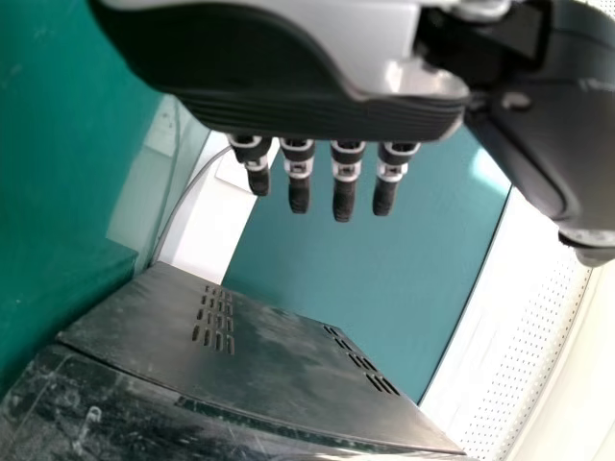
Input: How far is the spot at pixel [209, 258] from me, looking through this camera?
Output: 54.0 cm or so.
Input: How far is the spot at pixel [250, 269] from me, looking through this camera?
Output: 61.0 cm or so.
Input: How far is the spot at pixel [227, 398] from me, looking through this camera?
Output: 17.0 cm or so.
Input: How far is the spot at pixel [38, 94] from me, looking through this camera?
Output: 9.3 cm or so.
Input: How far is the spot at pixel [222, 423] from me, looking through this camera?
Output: 14.6 cm or so.
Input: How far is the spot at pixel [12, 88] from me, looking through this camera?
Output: 7.9 cm or so.
